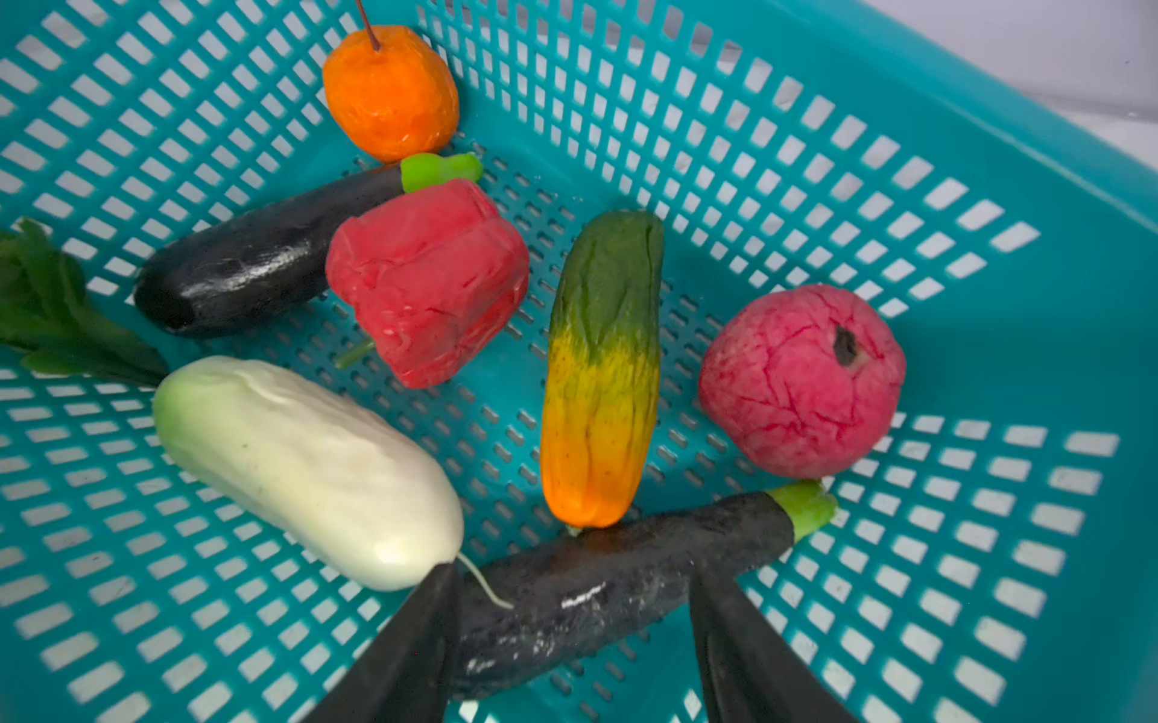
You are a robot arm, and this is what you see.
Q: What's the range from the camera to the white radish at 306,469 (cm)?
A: roughly 14.3 cm
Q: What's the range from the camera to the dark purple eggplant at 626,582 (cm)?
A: roughly 14.8 cm
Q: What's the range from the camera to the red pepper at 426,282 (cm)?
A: roughly 14.5 cm
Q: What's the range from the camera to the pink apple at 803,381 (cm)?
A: roughly 13.2 cm
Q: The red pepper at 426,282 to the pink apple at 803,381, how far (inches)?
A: roughly 5.2 in
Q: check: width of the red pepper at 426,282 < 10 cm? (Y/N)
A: Y
